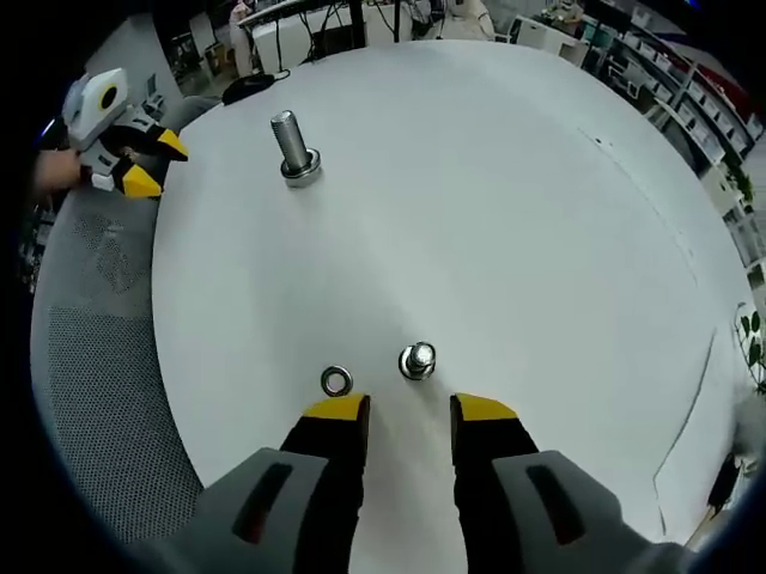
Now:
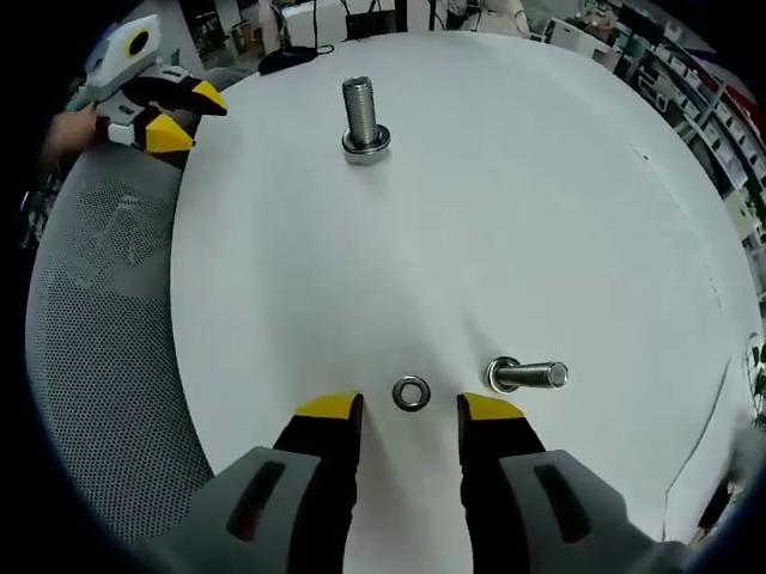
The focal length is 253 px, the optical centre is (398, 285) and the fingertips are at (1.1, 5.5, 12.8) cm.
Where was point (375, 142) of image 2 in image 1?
[307, 166]
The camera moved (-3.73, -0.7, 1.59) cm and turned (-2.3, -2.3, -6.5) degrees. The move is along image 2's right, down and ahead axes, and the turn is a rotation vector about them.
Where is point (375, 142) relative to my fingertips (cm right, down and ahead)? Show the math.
Same point in image 1: (307, 166)
Lens distortion: too large to triangulate
Depth by eye ≈ 16.3 cm
Right of the camera ≈ -1.7 cm
Down from the camera ≈ -10.4 cm
From the fingertips = (right, down, depth) - fingertips = (-1.7, -10.4, 16.3) - (1.1, 5.5, 12.8) = (-2.8, -15.9, 3.5) cm
Would closing now pinch that exact spot? no
